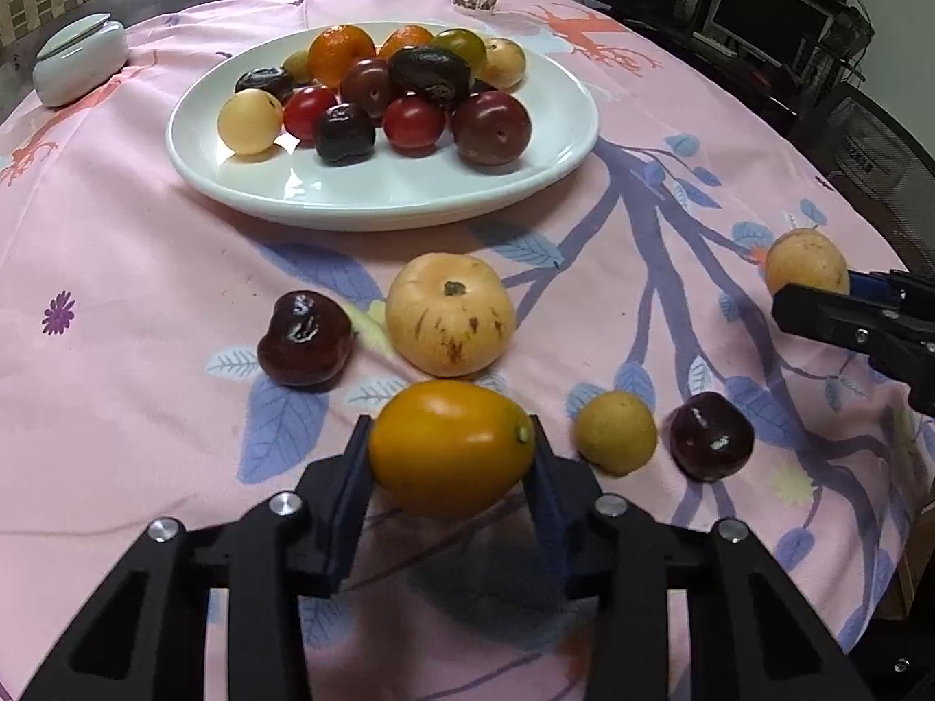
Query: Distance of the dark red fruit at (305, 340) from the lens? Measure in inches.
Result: 5.0
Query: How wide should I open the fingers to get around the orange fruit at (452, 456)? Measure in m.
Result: 0.041
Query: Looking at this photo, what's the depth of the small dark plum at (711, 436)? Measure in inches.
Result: 4.6
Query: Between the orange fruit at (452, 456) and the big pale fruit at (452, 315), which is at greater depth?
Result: big pale fruit
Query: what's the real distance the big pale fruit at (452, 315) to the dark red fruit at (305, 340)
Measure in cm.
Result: 4.7
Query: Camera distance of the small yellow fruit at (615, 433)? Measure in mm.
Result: 116
